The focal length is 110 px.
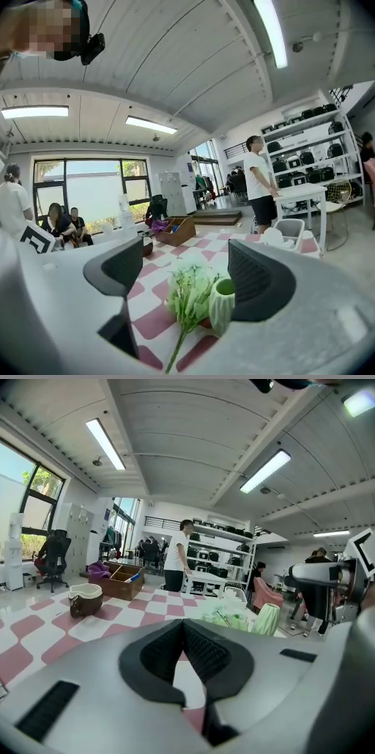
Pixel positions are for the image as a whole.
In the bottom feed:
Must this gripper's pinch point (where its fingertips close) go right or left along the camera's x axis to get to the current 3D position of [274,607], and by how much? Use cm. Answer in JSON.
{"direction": "right", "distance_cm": 19.0}

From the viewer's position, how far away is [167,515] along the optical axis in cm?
552.7

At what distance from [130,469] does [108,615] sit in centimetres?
318.5

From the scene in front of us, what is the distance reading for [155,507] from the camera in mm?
5413

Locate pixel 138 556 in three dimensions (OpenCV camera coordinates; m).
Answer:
(-1.736, -0.381, 3.719)

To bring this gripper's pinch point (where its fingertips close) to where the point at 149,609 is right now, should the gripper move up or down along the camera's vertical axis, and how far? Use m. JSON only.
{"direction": "down", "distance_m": 0.095}

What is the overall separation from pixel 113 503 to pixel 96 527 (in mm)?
1341

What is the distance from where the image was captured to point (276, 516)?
266.6 cm

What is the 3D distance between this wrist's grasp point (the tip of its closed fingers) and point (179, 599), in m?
0.40

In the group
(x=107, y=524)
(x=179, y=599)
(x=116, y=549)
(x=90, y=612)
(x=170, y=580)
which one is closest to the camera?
(x=90, y=612)

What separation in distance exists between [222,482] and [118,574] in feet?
9.43

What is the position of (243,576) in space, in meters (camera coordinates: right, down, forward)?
(1.762, 0.311, 3.290)

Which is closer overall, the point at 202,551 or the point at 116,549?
the point at 202,551

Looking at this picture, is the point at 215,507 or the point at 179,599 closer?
the point at 179,599

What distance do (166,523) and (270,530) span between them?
4.72m

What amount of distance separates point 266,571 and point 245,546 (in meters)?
3.94

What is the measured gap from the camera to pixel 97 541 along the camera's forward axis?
273.3 centimetres

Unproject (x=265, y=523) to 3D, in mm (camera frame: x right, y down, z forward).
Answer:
(2709, -1494, 3270)

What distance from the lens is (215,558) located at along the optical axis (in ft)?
9.56

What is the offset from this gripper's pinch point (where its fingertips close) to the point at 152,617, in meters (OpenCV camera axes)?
(-0.105, 0.102, 0.196)

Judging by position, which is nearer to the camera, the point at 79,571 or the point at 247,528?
the point at 79,571

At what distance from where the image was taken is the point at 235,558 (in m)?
3.05

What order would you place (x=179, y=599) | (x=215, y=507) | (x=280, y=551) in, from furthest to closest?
(x=280, y=551) > (x=215, y=507) > (x=179, y=599)

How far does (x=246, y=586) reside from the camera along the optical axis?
9.682 feet

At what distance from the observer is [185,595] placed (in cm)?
57.0

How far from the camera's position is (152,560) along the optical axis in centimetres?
363.5

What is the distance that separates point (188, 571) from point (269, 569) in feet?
19.63
